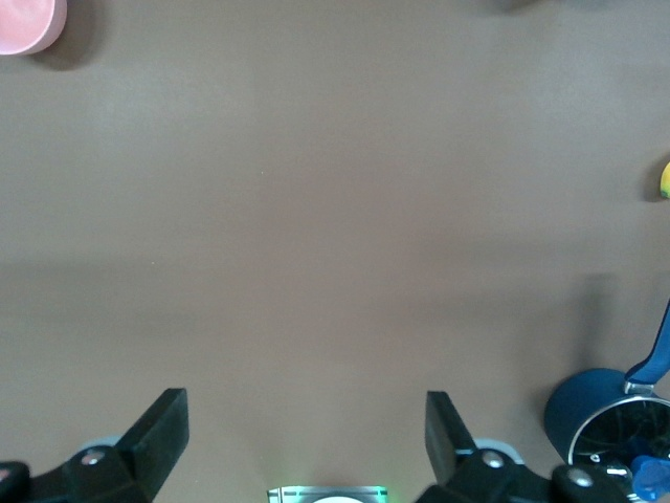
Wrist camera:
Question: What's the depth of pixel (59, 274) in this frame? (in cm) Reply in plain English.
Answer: Approximately 57.8 centimeters.

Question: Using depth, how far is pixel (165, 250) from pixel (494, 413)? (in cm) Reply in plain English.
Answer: Around 54.8 centimeters.

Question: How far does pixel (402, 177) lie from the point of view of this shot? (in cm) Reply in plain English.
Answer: 53.7 centimeters, roughly.

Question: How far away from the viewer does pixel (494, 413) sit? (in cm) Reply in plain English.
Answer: Approximately 62.3 centimeters.

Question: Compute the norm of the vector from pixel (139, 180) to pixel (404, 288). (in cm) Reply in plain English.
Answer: ~39.2 centimeters

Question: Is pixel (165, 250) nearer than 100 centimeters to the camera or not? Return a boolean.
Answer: True

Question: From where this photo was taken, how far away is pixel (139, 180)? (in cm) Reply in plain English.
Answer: Pixel (139, 180) sits about 54.3 centimeters away.

